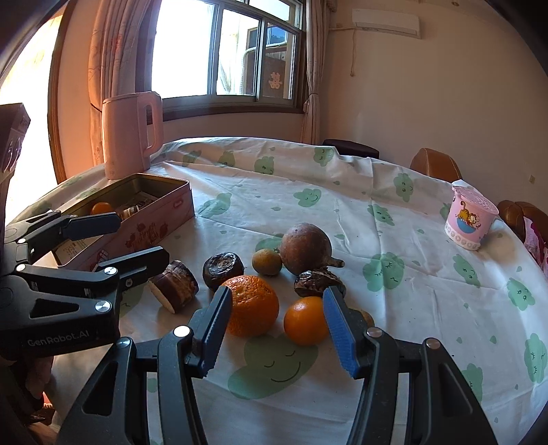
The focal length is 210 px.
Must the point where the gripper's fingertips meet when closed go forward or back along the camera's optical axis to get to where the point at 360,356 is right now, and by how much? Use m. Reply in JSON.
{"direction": "back", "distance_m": 0.063}

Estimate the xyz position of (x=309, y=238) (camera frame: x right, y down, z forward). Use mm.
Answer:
(27, 2, 170)

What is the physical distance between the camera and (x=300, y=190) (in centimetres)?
36.0

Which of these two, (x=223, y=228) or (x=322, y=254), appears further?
(x=223, y=228)

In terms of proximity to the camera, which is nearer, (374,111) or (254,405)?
(254,405)

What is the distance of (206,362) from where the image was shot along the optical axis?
0.215ft

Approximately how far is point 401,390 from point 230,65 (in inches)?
75.82

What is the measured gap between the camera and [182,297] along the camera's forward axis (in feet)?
0.460

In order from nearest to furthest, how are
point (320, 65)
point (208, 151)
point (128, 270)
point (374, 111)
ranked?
1. point (128, 270)
2. point (208, 151)
3. point (320, 65)
4. point (374, 111)

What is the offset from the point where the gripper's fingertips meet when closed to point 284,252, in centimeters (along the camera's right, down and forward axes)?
(0.6, -2.3, 4.7)

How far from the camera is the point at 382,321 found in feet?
0.484

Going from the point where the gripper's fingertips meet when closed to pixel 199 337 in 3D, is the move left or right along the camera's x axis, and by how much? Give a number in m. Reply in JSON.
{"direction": "left", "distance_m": 0.031}

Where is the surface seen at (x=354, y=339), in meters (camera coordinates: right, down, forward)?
(0.031, 0.041, 0.071)

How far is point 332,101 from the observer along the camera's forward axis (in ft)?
6.812

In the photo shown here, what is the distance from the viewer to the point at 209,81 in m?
1.167

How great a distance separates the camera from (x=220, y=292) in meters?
0.106

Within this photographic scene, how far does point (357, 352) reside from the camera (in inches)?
2.65

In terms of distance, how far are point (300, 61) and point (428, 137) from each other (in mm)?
1602

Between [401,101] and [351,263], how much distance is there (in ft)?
7.882

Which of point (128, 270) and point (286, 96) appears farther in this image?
point (286, 96)

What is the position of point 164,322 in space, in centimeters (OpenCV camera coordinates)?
(-8.7, 6.8, 13.7)

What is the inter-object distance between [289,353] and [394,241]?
0.655 ft

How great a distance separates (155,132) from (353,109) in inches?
91.66

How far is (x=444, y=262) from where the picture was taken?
0.706 feet

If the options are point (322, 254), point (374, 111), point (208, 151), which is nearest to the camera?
point (322, 254)

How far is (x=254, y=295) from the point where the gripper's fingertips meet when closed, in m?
0.015

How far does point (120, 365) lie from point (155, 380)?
73mm
